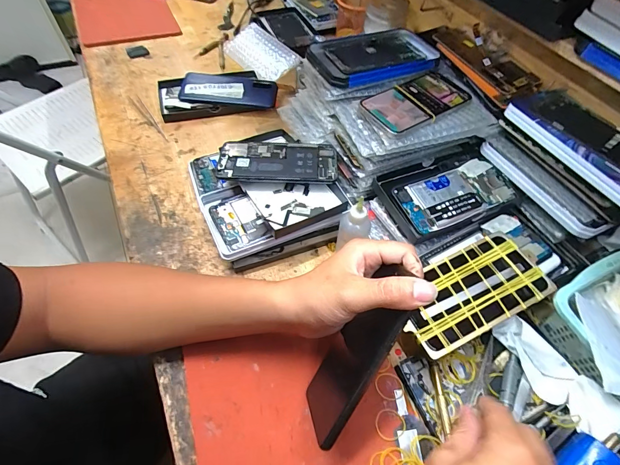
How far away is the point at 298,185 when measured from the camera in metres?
0.423

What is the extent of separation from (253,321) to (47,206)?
1198mm

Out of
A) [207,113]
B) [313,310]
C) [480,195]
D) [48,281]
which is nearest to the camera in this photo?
[313,310]

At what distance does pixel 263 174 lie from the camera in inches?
16.47

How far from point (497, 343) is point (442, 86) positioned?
32.3 cm

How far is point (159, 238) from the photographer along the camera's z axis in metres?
0.416

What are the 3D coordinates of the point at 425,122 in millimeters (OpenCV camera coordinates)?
(139, -132, 392)

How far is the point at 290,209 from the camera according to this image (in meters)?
0.399

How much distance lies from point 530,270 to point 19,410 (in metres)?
0.655

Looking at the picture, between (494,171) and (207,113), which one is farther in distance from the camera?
(207,113)

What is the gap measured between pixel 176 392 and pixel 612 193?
0.475 meters

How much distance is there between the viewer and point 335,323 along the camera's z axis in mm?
260

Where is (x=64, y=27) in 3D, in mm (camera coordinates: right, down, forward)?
(-1073, -896, 1424)

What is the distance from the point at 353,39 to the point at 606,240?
41.3 centimetres

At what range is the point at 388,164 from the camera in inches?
16.48

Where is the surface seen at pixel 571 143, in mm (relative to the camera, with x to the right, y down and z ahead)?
(280, -96, 350)

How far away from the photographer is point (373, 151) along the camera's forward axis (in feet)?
1.287

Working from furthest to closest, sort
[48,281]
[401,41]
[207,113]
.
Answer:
[207,113]
[401,41]
[48,281]

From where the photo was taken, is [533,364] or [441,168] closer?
[533,364]

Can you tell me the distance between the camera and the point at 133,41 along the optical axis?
2.046 ft

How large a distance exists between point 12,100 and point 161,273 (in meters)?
0.947

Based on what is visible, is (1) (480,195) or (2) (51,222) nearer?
(1) (480,195)

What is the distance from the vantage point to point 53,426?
0.412m
